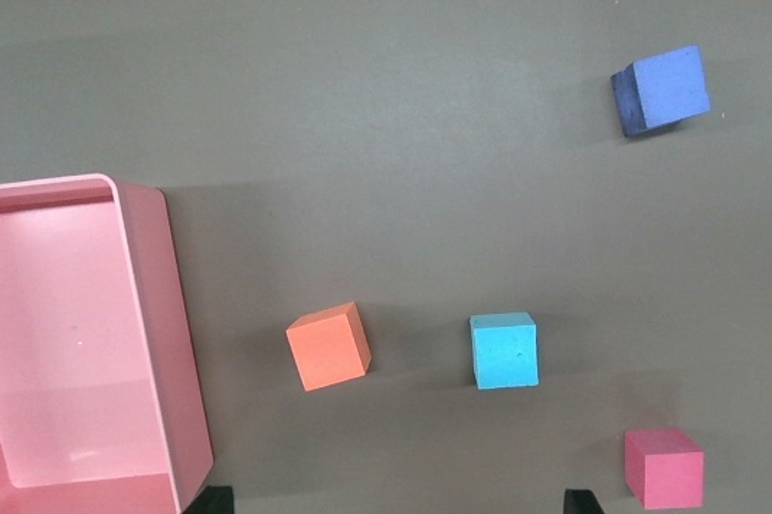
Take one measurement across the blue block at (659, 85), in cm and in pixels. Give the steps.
Physical size ~ 5.9 cm
Edges: (651, 56), (670, 123)
Apparent size = sqrt((670 - 651)**2 + (123 - 56)**2) = 70 px
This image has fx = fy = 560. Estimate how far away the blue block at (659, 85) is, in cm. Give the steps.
Distance = focal length * physical size / apparent size = 560 * 5.9 / 70 = 47.2 cm
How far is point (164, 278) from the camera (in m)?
0.529
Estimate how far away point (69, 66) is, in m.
0.534
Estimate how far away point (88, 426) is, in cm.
59.1
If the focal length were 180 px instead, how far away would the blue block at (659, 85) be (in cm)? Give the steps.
Distance = focal length * physical size / apparent size = 180 * 5.9 / 70 = 15.2 cm
